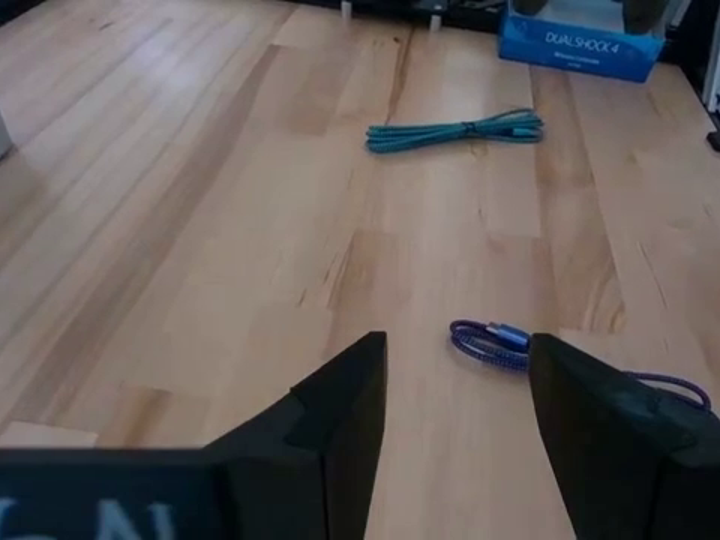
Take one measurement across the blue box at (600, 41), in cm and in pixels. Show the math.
Physical span ~ 18.1 cm
Edges: (498, 41), (663, 41)
Span in the image = 663 - 498 = 165 px
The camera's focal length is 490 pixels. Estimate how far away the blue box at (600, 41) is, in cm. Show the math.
Distance = focal length * physical span / span in the image = 490 * 18.1 / 165 = 53.8 cm
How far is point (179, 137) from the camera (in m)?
0.393
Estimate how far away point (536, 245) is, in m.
0.357
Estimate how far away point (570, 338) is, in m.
0.305
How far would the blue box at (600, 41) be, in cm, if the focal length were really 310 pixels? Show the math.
Distance = focal length * physical span / span in the image = 310 * 18.1 / 165 = 34.0 cm
